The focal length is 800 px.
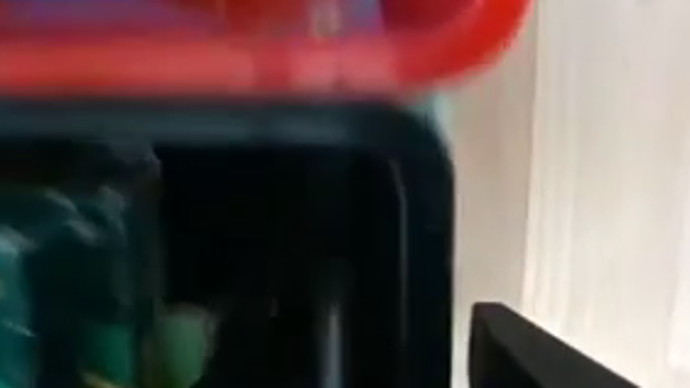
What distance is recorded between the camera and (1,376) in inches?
2.73

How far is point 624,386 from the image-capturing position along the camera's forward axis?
83 mm

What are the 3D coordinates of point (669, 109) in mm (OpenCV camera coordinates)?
(99, -26, 248)

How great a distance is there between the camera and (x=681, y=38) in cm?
24.4

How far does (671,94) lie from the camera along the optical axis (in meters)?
0.247

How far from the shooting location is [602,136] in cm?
25.3

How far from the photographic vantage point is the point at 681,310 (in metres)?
0.257

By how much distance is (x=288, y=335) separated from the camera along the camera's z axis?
0.093 metres

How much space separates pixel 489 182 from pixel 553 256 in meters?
0.032

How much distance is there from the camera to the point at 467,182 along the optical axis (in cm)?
26.3

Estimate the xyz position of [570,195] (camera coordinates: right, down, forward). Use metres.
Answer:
(0.072, 0.001, 0.257)

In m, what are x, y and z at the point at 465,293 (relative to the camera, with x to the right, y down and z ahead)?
(0.040, 0.034, 0.269)

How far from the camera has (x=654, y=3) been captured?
0.244 m
